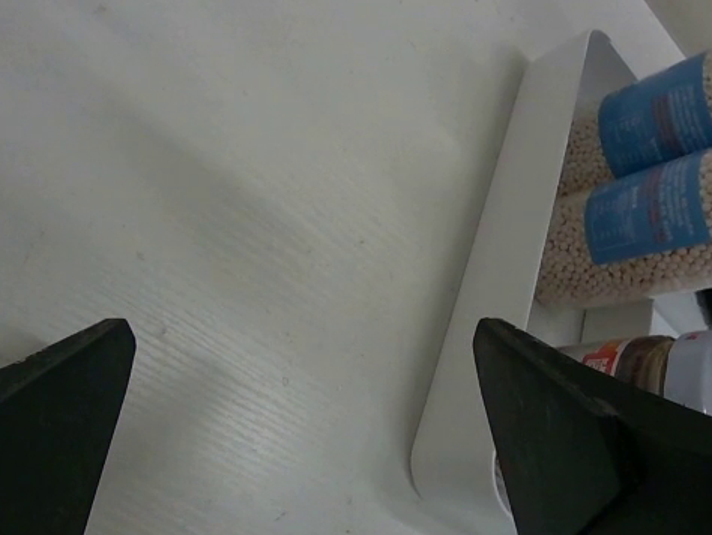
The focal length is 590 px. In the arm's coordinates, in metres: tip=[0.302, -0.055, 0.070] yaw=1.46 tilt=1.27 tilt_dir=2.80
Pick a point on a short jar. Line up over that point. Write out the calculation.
Short jar: at (703, 371)
Spot straight below the gripper: (199, 359)
Gap right in the picture ≈ 0.133 m
Gap up in the picture ≈ -0.005 m
Picture right, in the arm's axes = (cos(yaw), sin(yaw)) = (cos(1.46), sin(1.46)) = (0.111, 0.994)
Picture up, in the arm's axes = (-sin(yaw), cos(yaw)) = (-0.994, 0.111)
Move = gap right * picture right + gap up * picture up = 0.133 * (0.111, 0.994) + (-0.005) * (-0.994, 0.111) = (0.020, 0.132) m
Target = tip + move = (0.302, -0.055) + (0.020, 0.132) = (0.322, 0.077) m
Distance to move = sqrt(0.020^2 + 0.132^2) = 0.134 m
Lined up before the move (within 0.02 m)? 0.134 >= 0.02, so no
